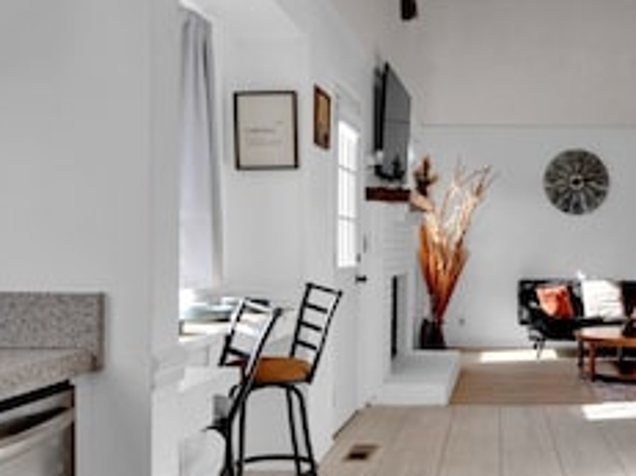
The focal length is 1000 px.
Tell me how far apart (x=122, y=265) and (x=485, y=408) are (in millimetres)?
5171

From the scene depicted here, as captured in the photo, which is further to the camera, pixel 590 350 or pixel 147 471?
pixel 590 350

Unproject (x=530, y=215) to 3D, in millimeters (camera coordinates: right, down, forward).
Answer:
(2268, -240, 10553)

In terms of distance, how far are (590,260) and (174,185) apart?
29.9 ft

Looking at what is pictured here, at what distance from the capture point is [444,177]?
10.7 metres

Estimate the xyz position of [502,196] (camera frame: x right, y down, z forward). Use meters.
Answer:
(1.97, -0.45, 10.59)

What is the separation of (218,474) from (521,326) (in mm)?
6504

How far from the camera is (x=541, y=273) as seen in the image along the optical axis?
10.5 meters

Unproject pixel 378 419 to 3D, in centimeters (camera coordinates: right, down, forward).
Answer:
(39, 113, 627)

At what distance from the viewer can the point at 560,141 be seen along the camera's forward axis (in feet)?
34.6

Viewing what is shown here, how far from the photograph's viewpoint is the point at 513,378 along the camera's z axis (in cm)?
816

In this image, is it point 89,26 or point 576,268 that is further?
point 576,268

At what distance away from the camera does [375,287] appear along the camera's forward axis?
714 centimetres

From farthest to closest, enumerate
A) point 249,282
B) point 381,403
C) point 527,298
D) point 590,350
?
1. point 527,298
2. point 590,350
3. point 381,403
4. point 249,282

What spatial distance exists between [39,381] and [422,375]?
6.01 m

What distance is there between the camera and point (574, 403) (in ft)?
22.2

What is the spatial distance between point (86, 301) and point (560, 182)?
30.2 ft

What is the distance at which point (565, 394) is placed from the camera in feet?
23.5

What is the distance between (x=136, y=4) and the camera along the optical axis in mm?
1780

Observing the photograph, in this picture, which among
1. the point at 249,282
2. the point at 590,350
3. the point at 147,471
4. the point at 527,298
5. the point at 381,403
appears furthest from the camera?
the point at 527,298

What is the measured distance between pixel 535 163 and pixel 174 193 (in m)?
9.06

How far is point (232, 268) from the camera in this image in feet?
16.2
